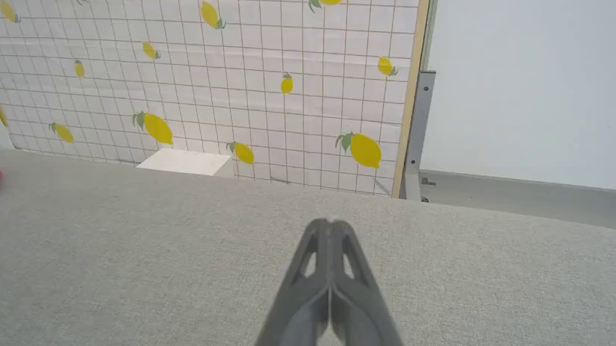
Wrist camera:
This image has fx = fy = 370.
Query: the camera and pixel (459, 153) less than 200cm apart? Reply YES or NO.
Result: YES
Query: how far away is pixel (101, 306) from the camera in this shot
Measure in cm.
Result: approx. 29.1cm
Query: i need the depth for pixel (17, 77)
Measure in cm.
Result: approx. 110.7cm
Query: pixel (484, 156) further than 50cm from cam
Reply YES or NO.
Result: YES
